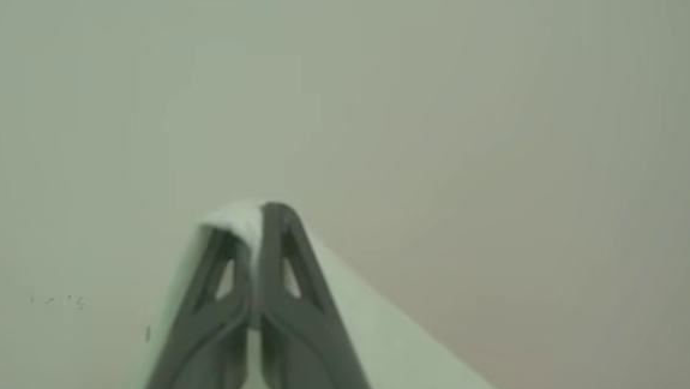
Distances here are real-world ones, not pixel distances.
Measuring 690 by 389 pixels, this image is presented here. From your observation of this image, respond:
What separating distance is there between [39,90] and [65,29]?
1.06 inches

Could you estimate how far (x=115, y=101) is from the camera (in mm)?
222

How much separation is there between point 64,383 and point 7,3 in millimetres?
147

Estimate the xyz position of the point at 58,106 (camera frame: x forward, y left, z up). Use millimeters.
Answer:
(200, 105, 33)

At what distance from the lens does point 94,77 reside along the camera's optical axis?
0.698ft

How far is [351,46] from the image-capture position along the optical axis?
31.9 cm

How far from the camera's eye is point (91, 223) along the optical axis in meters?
0.210

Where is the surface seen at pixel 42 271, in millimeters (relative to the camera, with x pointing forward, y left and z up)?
(203, 113, -29)

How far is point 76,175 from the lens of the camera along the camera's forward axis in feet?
0.674

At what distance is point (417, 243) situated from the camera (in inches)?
15.24

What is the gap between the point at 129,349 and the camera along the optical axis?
22.0 cm

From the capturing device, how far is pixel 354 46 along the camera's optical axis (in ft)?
1.051

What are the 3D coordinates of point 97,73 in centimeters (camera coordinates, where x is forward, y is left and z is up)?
(21.4, 9.5, 4.7)

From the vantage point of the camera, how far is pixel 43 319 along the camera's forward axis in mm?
205
